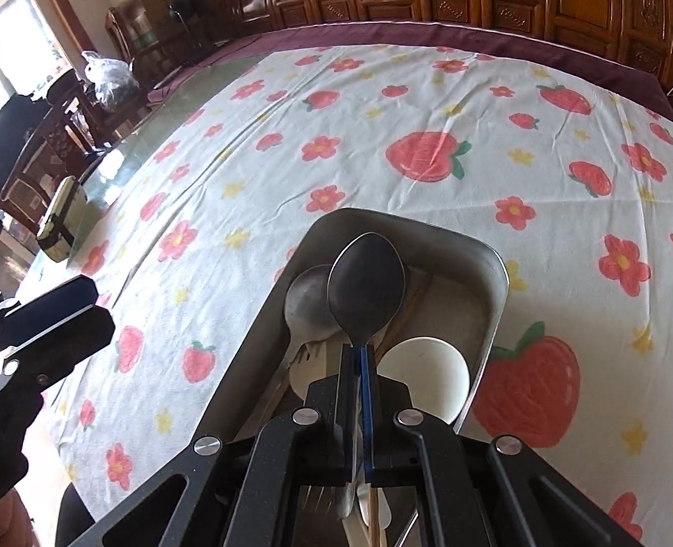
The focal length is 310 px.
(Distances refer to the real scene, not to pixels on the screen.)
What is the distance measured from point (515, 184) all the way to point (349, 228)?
0.162 m

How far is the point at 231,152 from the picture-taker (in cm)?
37.3

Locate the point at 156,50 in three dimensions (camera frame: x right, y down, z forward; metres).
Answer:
(-0.936, -1.127, 1.091)

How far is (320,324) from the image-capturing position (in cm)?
18.0

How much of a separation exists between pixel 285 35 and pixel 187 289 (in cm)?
125.8

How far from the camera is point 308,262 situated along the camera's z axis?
0.653ft

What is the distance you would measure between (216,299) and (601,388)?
0.305 metres

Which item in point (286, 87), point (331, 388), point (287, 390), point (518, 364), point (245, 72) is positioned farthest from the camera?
point (245, 72)

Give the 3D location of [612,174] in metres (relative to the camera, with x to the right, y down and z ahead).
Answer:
(0.279, -0.104, 0.216)

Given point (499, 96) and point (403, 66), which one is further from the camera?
point (403, 66)

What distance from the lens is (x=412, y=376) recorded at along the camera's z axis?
0.540 feet

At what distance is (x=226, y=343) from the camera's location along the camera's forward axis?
0.232 m

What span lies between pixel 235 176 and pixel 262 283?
160 mm

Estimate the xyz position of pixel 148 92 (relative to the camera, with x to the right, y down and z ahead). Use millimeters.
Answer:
(-955, -898, 1171)

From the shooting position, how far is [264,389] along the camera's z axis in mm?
192

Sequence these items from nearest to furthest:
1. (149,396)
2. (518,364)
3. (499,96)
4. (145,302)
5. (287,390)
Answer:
(518,364)
(287,390)
(149,396)
(145,302)
(499,96)

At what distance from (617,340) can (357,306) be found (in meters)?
0.194

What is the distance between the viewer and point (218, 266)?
27.5cm

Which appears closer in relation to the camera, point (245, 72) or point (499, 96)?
point (499, 96)

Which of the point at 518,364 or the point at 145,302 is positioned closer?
the point at 518,364

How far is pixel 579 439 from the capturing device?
13.1 centimetres

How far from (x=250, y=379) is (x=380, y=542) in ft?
0.394

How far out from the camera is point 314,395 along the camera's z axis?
3.76 inches
